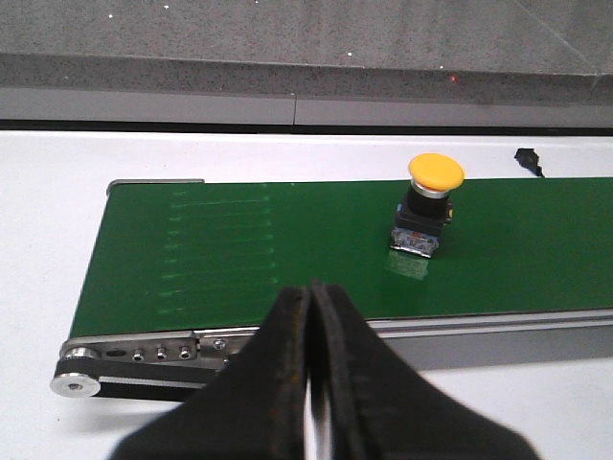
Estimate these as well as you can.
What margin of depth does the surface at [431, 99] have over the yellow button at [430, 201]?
255 millimeters.

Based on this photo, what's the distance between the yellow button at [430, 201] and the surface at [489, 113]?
350 millimeters.

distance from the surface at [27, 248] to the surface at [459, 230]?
380 millimeters.

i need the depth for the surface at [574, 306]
344 millimeters.

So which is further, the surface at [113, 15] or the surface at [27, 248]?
The surface at [113, 15].

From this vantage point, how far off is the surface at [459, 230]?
393 millimeters.

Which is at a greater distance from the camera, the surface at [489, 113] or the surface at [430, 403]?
The surface at [489, 113].

